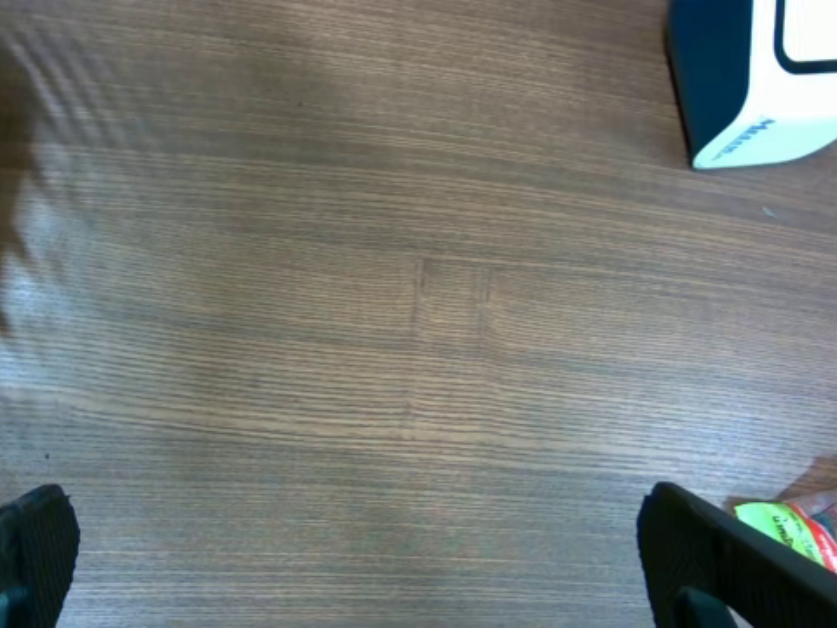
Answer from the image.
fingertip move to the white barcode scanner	8.1 inches right, 2.5 inches up and 9.0 inches forward
